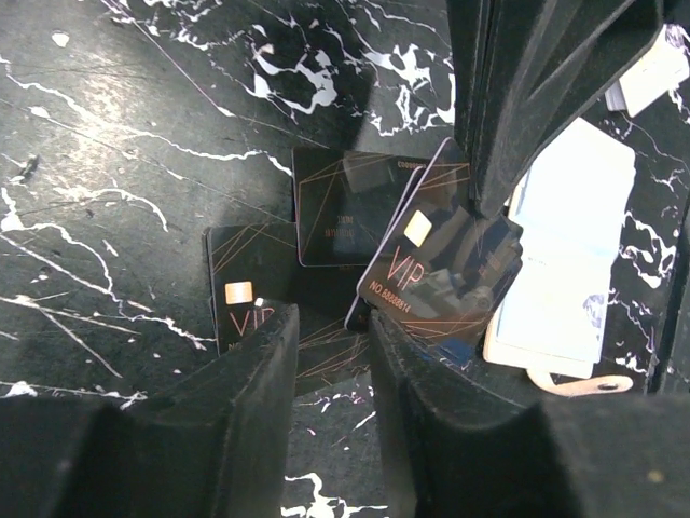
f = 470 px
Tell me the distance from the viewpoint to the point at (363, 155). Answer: 22.3 cm
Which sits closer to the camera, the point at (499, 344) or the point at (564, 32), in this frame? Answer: the point at (564, 32)
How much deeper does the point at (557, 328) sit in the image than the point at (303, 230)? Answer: 7.9 cm
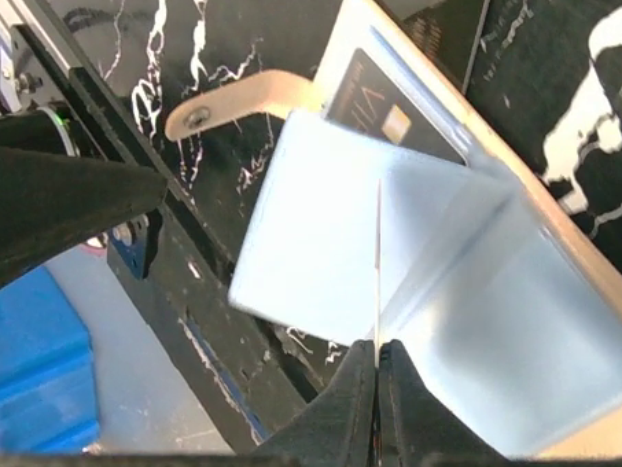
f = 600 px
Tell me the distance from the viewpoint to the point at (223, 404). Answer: 39.1 cm
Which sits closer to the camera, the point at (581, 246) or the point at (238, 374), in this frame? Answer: the point at (581, 246)
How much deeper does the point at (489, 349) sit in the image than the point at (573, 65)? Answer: 3.6 cm
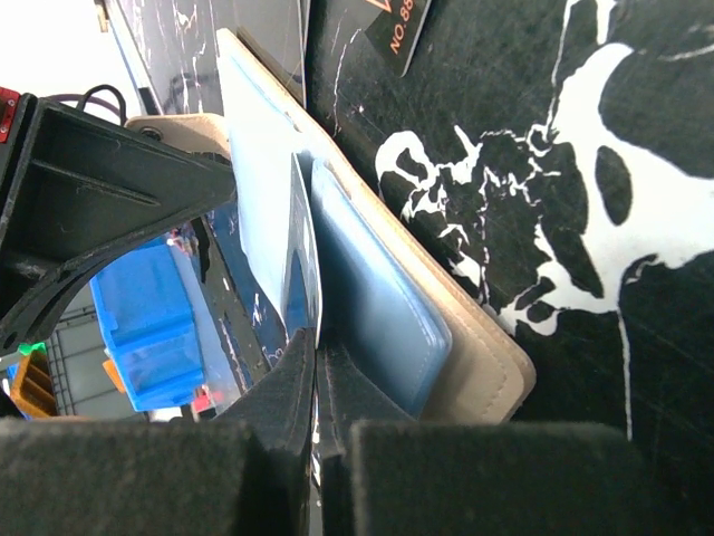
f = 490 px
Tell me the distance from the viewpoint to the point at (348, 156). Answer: 12.7 cm
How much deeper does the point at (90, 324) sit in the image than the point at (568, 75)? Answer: 220.6 cm
